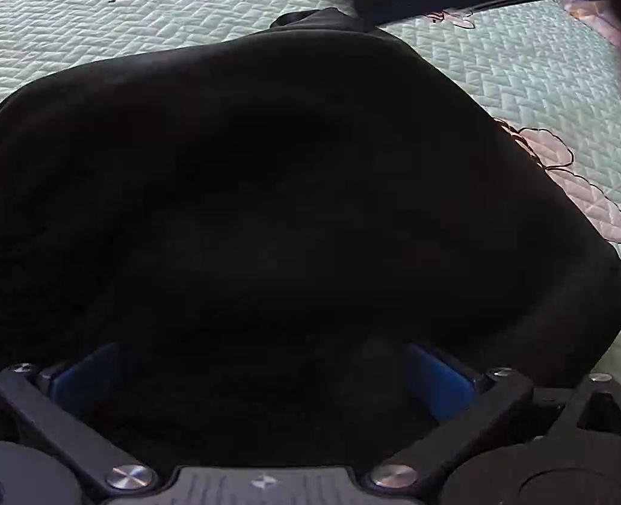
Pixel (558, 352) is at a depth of 15.4 centimeters.
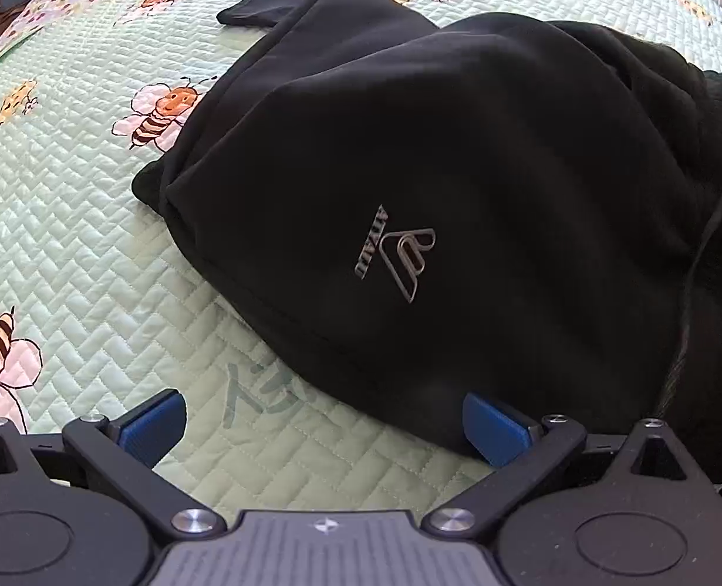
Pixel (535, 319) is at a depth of 18.5 centimeters.
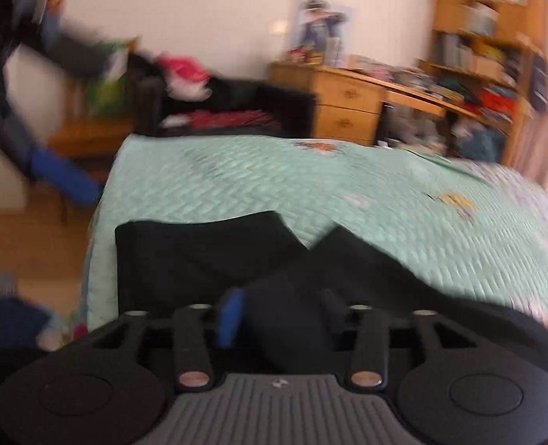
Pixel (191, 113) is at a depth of 122.7 centimeters.
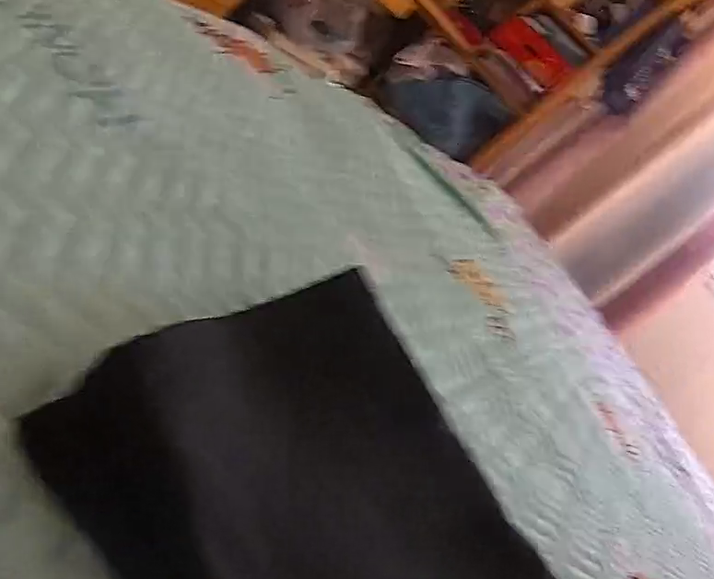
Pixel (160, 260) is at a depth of 25.0 centimeters.
